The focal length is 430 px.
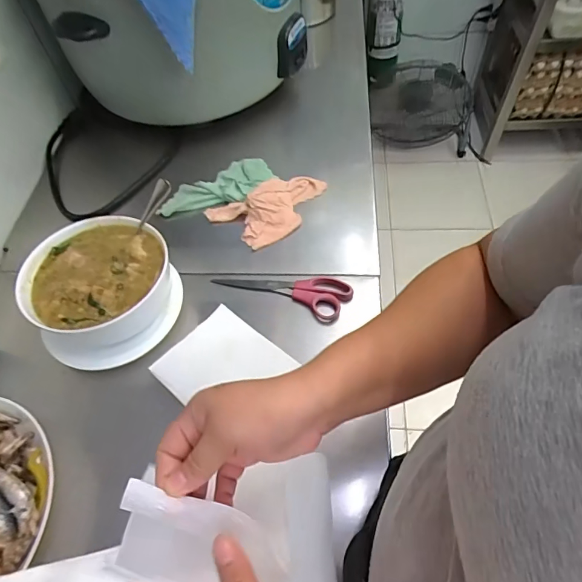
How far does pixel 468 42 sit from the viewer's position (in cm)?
178.4

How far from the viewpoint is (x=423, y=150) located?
6.466ft

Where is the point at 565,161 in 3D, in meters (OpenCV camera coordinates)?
(1.207, -0.570, 1.872)

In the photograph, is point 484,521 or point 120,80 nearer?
point 484,521

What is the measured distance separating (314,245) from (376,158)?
148.7 cm

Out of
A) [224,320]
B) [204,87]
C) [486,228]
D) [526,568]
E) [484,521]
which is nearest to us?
[526,568]

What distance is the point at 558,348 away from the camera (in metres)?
0.179

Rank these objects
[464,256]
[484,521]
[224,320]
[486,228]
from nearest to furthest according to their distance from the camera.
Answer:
[484,521]
[464,256]
[224,320]
[486,228]

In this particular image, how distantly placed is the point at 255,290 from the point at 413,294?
0.948 feet

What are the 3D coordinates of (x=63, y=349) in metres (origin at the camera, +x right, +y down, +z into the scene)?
(-0.290, 0.075, 0.544)

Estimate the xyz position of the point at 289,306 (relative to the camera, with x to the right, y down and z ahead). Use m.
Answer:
(-0.002, 0.021, 0.590)

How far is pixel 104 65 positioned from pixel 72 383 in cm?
49.3

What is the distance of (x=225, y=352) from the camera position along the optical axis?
55.0 centimetres

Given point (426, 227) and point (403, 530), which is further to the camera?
point (426, 227)

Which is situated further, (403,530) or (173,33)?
(173,33)

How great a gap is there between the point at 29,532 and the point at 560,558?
46.4 centimetres

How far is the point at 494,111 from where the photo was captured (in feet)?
5.718

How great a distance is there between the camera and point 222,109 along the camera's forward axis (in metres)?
0.744

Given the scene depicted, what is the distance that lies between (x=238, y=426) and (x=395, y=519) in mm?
126

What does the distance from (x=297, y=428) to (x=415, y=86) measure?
1.741 metres

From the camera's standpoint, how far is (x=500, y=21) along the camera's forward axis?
169.1 centimetres

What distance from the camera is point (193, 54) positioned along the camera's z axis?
624 millimetres

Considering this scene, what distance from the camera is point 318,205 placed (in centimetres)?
68.0
